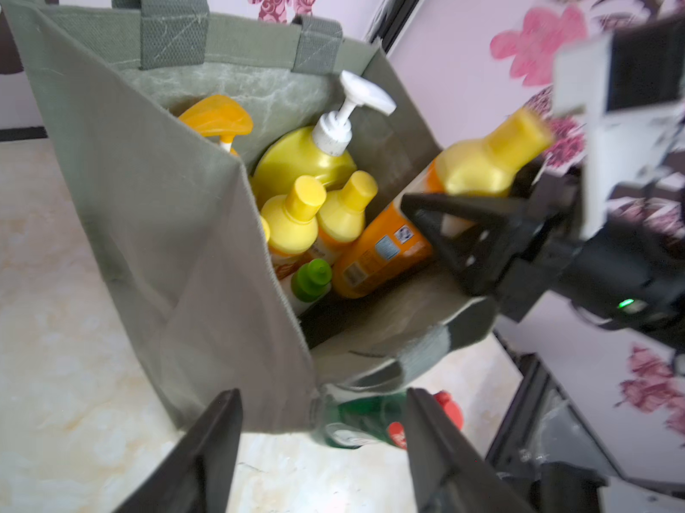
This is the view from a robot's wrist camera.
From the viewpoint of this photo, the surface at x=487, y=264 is 191 mm away.
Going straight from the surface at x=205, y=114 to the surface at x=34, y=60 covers 75 mm.
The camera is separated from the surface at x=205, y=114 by 167 mm.
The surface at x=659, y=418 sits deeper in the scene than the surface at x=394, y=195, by 306 mm.
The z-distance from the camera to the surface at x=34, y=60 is 112 mm.
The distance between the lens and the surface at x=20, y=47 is 107 mm.
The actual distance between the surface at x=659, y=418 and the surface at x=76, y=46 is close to 921 mm.
